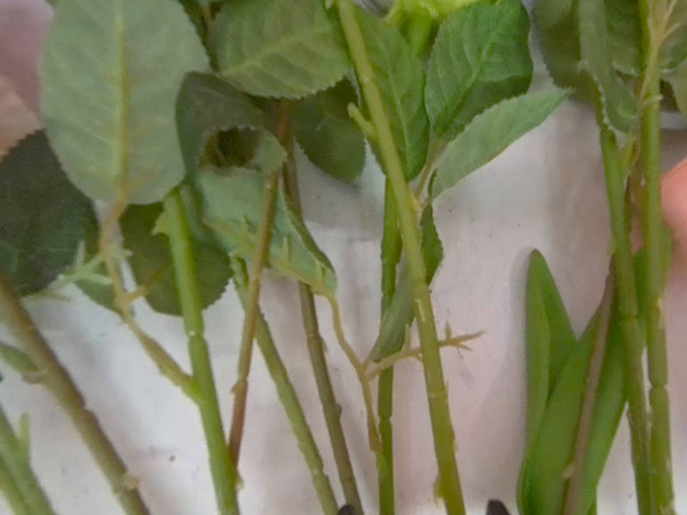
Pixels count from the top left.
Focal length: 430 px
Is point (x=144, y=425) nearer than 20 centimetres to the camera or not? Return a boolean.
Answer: True
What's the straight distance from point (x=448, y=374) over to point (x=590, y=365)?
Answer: Approx. 4.6 centimetres
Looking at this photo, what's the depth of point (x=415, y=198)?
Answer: Approx. 13.6 centimetres
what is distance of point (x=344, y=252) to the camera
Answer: Approx. 15.8 centimetres
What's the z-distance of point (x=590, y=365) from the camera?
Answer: Approx. 11.8 centimetres
